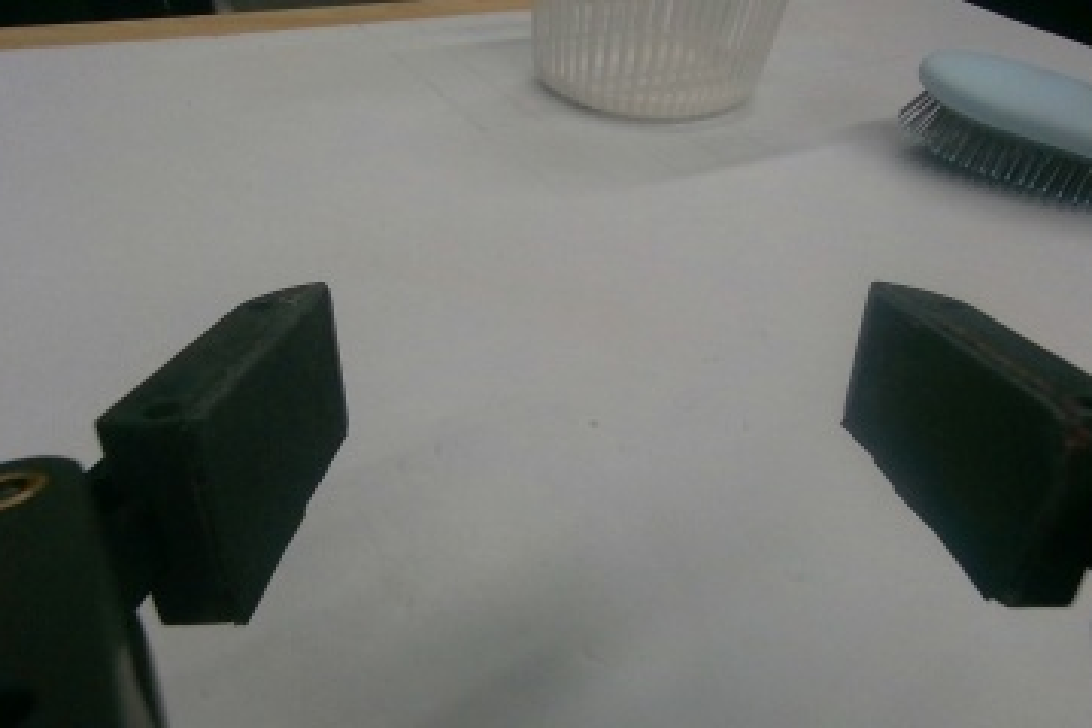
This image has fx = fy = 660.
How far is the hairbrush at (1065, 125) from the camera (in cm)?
30.4
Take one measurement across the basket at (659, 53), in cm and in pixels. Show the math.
True size ≈ 11.7 cm
Edges: (535, 60), (765, 60)
Apparent size = 765 − 535 = 230 px
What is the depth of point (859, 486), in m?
0.173
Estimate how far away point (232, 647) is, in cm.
12.6
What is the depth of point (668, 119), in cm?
32.9
